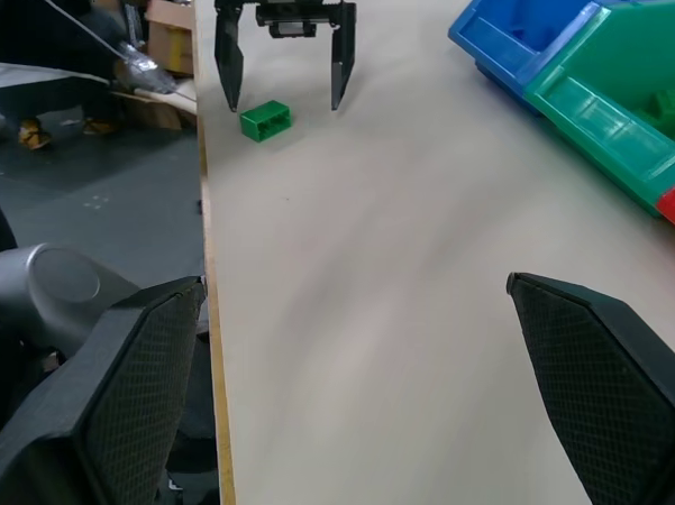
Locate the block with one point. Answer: 266,119
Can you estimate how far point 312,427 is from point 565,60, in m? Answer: Roughly 0.257m
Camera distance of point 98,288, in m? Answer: Roughly 0.381m
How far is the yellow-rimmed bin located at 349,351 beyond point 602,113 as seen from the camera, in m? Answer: Not in frame
